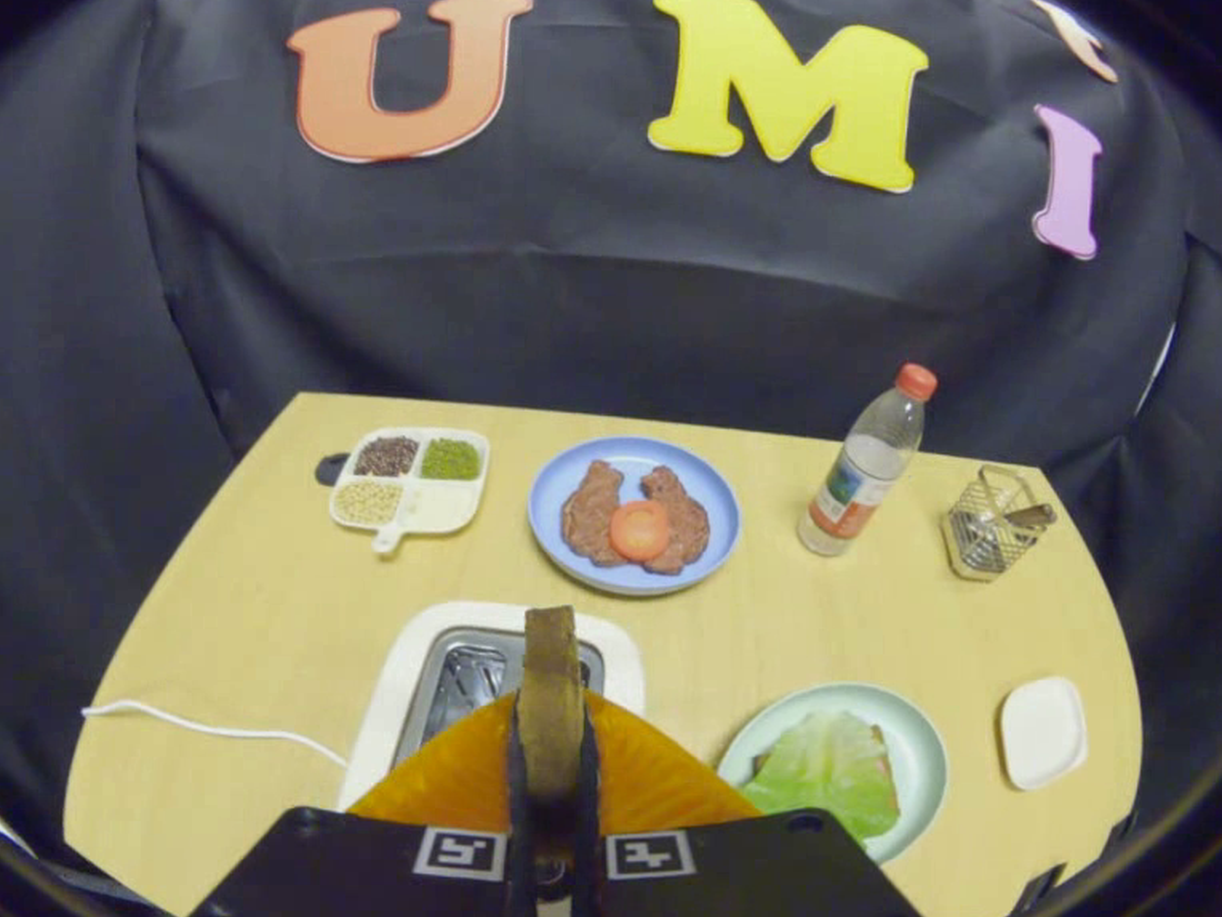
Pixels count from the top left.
[request] Does the white toaster at pixel column 424, row 669 or the pale green plate at pixel column 920, row 732 sit farther from the camera?
[reply] The pale green plate
[request] Do you know how wide the blue plate at pixel column 707, row 484 is?
[reply] Around 21.0cm
[request] What's the camera's distance to the blue plate at pixel column 707, row 484?
[reply] Around 53.2cm
[request] What's the camera's distance to the leafy greens at pixel column 826, row 772?
[reply] Around 27.2cm
